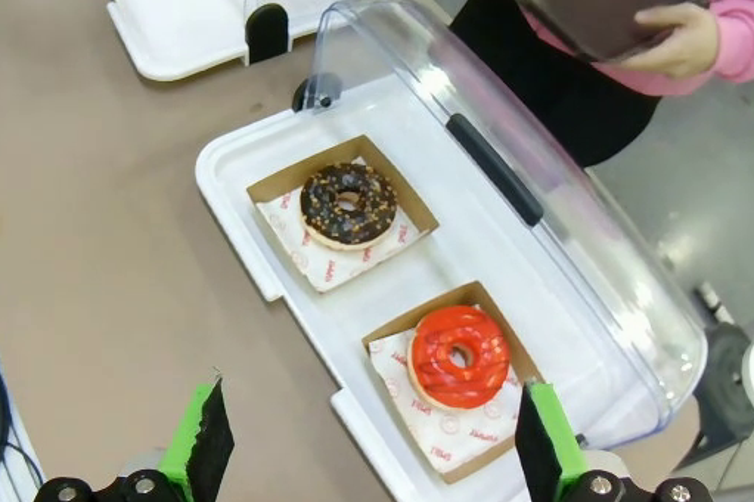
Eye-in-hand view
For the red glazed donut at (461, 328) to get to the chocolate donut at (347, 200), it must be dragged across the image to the left.
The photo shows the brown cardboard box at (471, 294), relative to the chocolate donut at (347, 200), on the right.
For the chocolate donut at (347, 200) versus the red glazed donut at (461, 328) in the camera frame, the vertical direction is up.
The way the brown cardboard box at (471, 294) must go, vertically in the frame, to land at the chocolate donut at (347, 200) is up.
